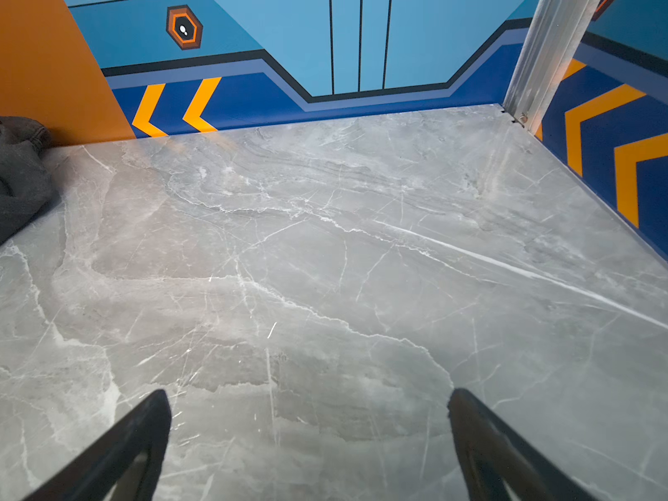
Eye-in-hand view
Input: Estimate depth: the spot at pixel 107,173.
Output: roughly 13.0 inches
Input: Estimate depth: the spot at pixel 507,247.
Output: roughly 9.2 inches
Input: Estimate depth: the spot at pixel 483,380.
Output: roughly 6.8 inches
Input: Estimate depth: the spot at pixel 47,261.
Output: roughly 9.3 inches
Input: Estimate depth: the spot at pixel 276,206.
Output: roughly 10.9 inches
